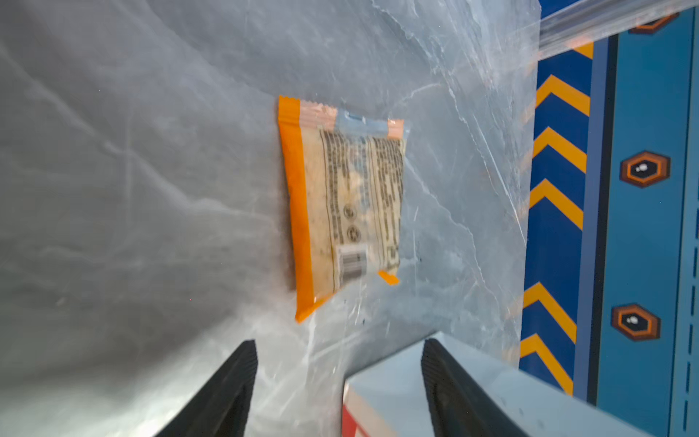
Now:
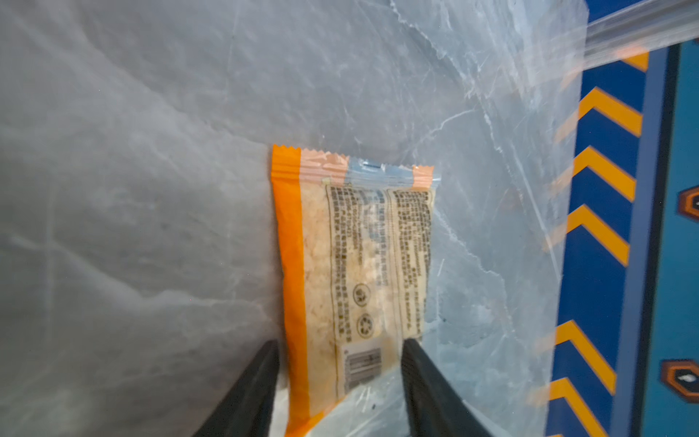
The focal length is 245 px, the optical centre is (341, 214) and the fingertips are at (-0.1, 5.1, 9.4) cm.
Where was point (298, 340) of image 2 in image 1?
[303, 242]
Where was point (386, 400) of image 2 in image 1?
[373, 318]
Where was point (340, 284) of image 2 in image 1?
[333, 202]
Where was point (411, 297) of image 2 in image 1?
[388, 216]
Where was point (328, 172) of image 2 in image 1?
[321, 120]
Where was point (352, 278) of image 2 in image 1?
[342, 198]
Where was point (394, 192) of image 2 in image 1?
[373, 138]
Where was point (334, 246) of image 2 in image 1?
[327, 173]
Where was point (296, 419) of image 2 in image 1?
[302, 303]
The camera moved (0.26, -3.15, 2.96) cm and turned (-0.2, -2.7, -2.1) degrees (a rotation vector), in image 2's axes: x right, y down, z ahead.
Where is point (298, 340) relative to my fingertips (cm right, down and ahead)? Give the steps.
Same point in image 1: (303, 242)
Lens distortion: small
Corrected for the turn = (303, 242) rotated by (0.2, 2.7, 2.1) degrees = (314, 240)
Parallax in y = 240 − 340 = -100 px
Pixels from centre = 240 − 214 = 26 px
Depth = (focal length × move down − pixels from centre × move ahead) / parallax = (245 × (-3.15) − 26 × 2.96) / (-100) = (-771.75 − 76.96) / (-100) = -848.71 / (-100) = 8.5 cm
Right of the camera ≈ -1.5 cm
Down from the camera ≈ 4.1 cm
Offset = (right, down, depth) − fingertips = (-1.5, 4.1, 8.5) − (-0.1, 5.1, 9.4) = (-1.4, -1.0, -0.9) cm
If I closed now, would that point be between the fingertips? maybe
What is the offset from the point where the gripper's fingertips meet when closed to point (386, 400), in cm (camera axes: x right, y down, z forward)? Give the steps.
Same point in image 1: (373, 318)
Lens distortion: small
Corrected for the turn = (373, 318) rotated by (0.2, 2.7, 2.1) degrees = (381, 319)
Parallax in y = 319 − 400 = -81 px
Pixels from centre = 319 − 214 = 105 px
Depth = (focal length × move down − pixels from centre × move ahead) / parallax = (245 × (-3.15) − 105 × 2.96) / (-81) = (-771.75 − 310.8) / (-81) = -1082.55 / (-81) = 13.4 cm
Right of the camera ≈ 2.5 cm
Down from the camera ≈ 9.6 cm
Offset = (right, down, depth) − fingertips = (2.5, 9.6, 13.4) − (-0.1, 5.1, 9.4) = (2.6, 4.5, 4.0) cm
If I closed now, would that point be between the fingertips? no
